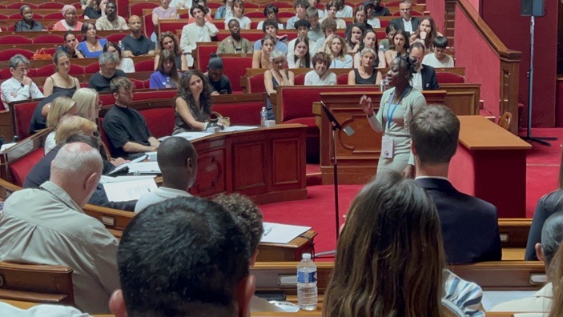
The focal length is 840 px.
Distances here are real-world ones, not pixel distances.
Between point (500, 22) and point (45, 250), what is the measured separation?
8.43 metres

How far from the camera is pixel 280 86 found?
7951mm

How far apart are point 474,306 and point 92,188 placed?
171cm

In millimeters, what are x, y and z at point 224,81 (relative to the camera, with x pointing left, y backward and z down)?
(549, -8131, -747)

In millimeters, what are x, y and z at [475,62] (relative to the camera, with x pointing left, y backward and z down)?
(-2328, -10094, -1150)

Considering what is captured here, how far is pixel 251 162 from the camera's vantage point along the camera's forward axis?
271 inches

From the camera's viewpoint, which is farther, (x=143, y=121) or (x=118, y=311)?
(x=143, y=121)

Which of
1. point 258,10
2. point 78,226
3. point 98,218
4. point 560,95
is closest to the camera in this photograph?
point 78,226

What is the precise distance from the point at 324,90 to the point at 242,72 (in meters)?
1.78

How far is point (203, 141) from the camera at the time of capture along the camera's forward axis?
6271 millimetres

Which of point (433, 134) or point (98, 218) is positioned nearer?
point (433, 134)

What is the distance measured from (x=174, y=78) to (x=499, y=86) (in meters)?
3.64

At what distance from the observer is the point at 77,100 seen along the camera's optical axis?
5476mm

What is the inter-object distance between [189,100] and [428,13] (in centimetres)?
641

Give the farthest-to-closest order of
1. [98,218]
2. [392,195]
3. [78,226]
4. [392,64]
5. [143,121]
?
[143,121]
[392,64]
[98,218]
[78,226]
[392,195]

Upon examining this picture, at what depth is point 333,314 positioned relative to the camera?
1.65 meters

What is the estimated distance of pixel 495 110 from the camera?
9339 millimetres

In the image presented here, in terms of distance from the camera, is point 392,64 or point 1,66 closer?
point 392,64

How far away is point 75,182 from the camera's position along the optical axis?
3.00m

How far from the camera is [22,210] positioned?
9.43 ft

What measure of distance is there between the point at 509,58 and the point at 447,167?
611cm

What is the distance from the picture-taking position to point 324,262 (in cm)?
288

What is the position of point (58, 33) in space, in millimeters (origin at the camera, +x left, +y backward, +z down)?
(2720, -10271, -1531)
